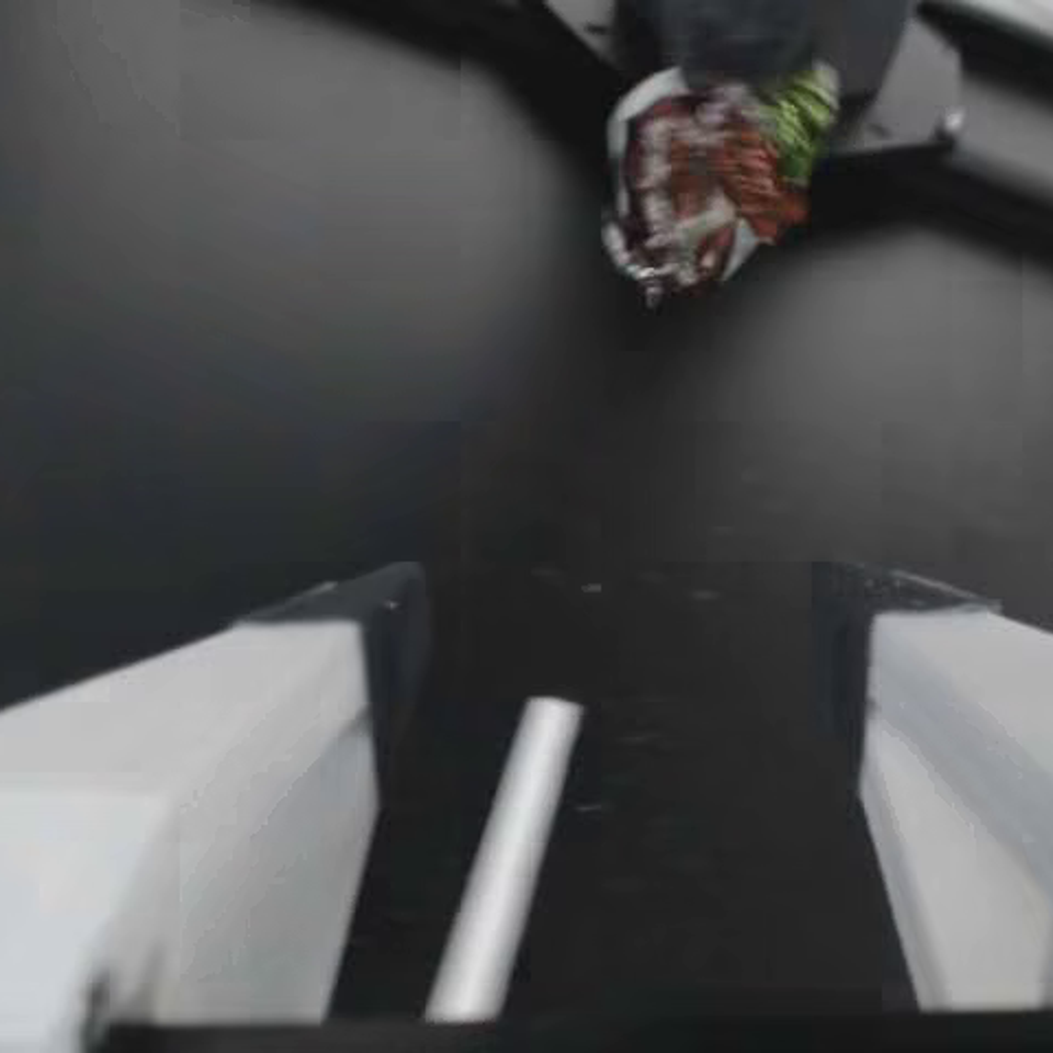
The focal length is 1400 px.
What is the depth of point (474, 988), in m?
0.303
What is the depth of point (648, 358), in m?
0.479
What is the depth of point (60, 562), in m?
0.351
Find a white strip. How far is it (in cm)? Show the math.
Pixel: (510, 843)
Endpoints: (476, 853), (539, 873)
Span in the image = √((539 − 476)² + (873 − 853)²) = 66 px
Actual span ≈ 1.5 cm
Depth = focal length × actual span ÷ span in the image = 1400 × 1.5 ÷ 66 = 31.8 cm
